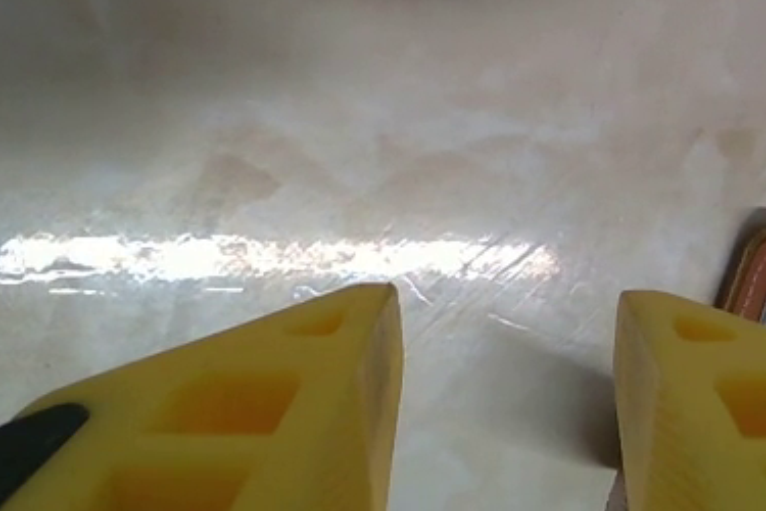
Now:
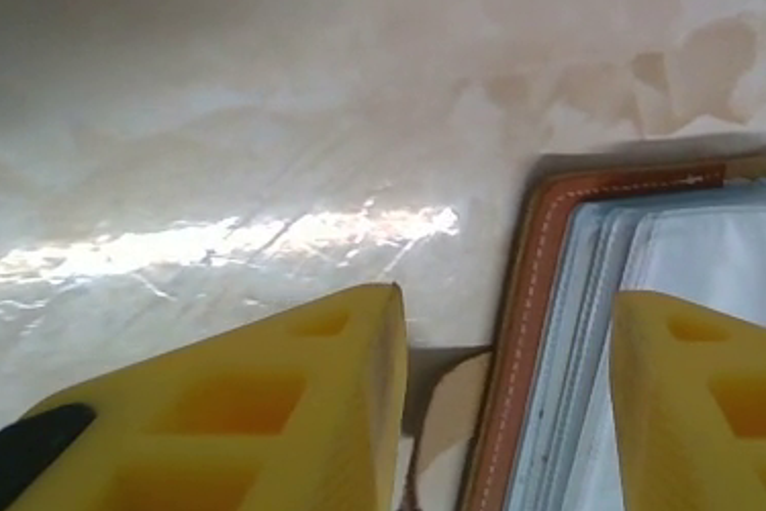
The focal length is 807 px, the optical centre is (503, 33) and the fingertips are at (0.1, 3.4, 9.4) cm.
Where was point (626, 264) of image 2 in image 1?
out of view
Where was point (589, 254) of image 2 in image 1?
out of view
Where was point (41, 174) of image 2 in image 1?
[348, 177]
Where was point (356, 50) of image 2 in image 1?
[612, 92]
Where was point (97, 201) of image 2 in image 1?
[386, 206]
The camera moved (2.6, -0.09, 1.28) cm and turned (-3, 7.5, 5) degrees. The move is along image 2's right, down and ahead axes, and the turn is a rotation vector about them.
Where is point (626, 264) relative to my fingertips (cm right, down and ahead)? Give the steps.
Same point in image 1: out of view, so can't triangulate
Estimated depth ~ 17.0 cm
Right of the camera = (x - centre x) * depth / focal length = (626 - 503) * 17.0 / 807 = 2.6 cm
Down from the camera = (y - centre y) * depth / focal length = (264 - 33) * 17.0 / 807 = 4.9 cm
Offset = (right, down, depth) - fingertips = (2.6, 4.9, 17.0) - (0.1, 3.4, 9.4) = (2.5, 1.5, 7.6) cm
If I closed now, would that point be between the fingertips? no
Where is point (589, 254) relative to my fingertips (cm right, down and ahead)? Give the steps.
Same point in image 1: out of view, so can't triangulate
Estimated depth ~ 16.9 cm
Right of the camera = (x - centre x) * depth / focal length = (589 - 503) * 16.9 / 807 = 1.8 cm
Down from the camera = (y - centre y) * depth / focal length = (254 - 33) * 16.9 / 807 = 4.6 cm
Offset = (right, down, depth) - fingertips = (1.8, 4.6, 16.9) - (0.1, 3.4, 9.4) = (1.7, 1.2, 7.5) cm
If I closed now, would that point be between the fingertips? no
